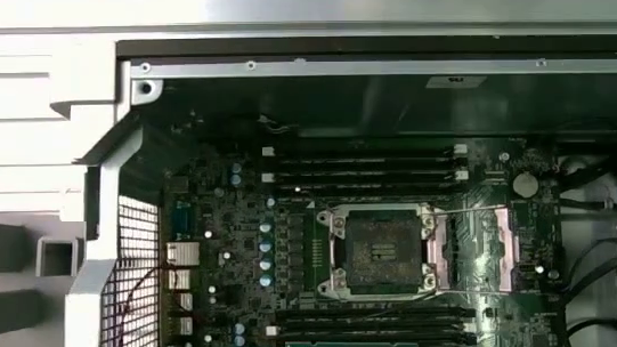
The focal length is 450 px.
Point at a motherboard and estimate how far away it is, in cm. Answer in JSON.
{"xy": [423, 241], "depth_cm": 35.3}
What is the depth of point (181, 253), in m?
0.324
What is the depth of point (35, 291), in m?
0.367
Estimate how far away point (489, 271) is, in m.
0.355
